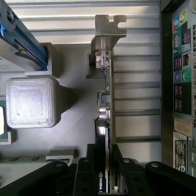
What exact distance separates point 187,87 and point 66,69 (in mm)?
154

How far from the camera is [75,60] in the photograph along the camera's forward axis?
0.226 m

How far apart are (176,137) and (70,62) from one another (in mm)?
178

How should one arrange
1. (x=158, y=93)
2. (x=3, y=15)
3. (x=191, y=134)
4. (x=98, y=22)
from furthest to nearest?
(x=158, y=93) > (x=191, y=134) > (x=98, y=22) > (x=3, y=15)

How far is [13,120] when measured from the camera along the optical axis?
8.7 centimetres

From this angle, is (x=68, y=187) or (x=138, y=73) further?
(x=138, y=73)

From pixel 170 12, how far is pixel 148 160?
0.207 m

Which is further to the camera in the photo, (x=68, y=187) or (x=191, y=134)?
(x=191, y=134)

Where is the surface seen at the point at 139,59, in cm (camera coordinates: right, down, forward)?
(5.9, -5.6, 23.7)

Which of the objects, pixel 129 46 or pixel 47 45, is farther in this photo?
pixel 129 46

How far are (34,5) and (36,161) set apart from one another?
0.719ft

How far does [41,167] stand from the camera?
0.101 meters

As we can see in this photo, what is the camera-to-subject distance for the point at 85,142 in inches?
9.03

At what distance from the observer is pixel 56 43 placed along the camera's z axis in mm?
229

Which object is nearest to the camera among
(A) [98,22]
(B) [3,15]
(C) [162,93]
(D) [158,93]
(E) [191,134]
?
(B) [3,15]

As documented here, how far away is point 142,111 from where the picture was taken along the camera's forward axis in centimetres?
23.8

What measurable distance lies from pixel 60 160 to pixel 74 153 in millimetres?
24

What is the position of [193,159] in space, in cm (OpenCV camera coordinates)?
(12.6, 8.1, 21.4)

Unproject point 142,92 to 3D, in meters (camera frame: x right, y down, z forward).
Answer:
(0.065, -0.008, 0.238)

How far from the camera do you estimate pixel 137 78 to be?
23.7 cm

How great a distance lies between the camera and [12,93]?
3.44 inches

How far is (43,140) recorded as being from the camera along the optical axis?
22.5 cm

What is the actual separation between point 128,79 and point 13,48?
0.519ft
